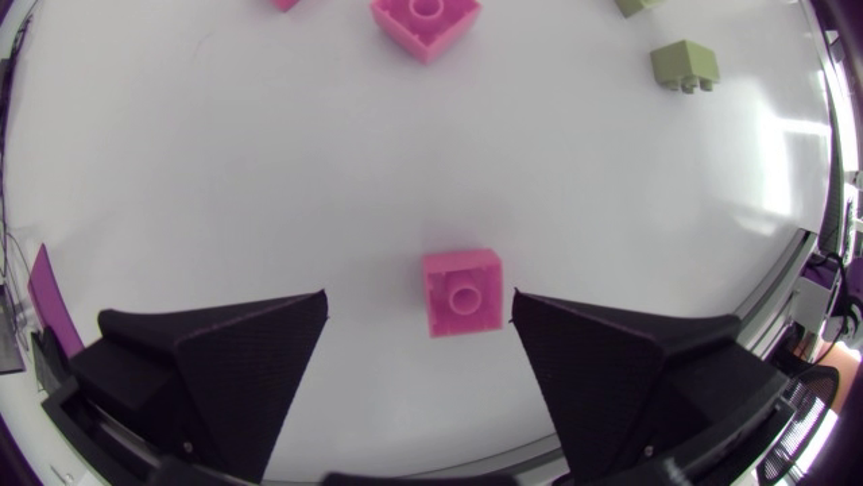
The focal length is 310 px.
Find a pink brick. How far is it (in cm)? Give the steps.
Pixel: (463, 274)
Endpoints: (425, 296), (501, 289)
Span in the image = √((501 − 425)² + (296 − 289)²) = 76 px
Physical span ≈ 3.1 cm
Distance = focal length × physical span / span in the image = 310 × 3.1 / 76 = 12.6 cm
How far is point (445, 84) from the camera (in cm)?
12.3
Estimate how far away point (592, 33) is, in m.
0.12
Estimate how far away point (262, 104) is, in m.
0.12
